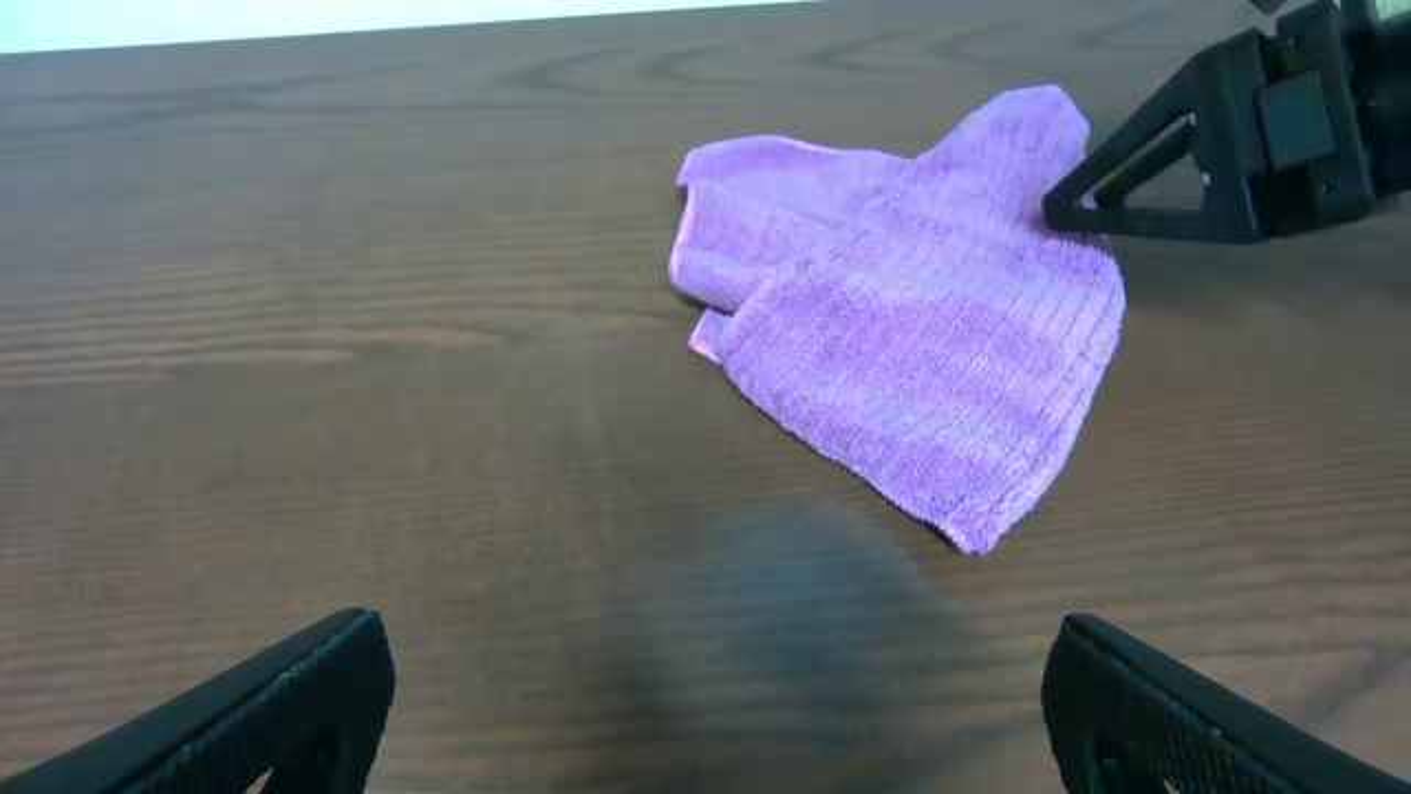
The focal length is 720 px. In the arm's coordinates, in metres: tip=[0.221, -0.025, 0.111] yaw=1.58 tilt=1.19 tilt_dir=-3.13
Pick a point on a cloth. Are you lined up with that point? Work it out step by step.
Cloth: pixel (927, 376)
Going straight down, the gripper lands: below the image
Error right in the image ≈ 0.087 m
Error up in the image ≈ 0.161 m
Image right, in the arm's axes = (cos(yaw), sin(yaw)) = (cos(1.58), sin(1.58)) = (-0.009, 1.000)
Image up, in the arm's axes = (-sin(yaw), cos(yaw)) = (-1.000, -0.009)
Move = error right * image right + error up * image up = 0.087 * (-0.009, 1.000) + 0.161 * (-1.000, -0.009) = (-0.162, 0.086) m
New position = tip + move = (0.221, -0.025) + (-0.162, 0.086) = (0.059, 0.061) m
Length of the move = sqrt((-0.162)^2 + 0.086^2) = 0.183 m
Lined up (within 0.02 m)? 0.183 >= 0.02, so no
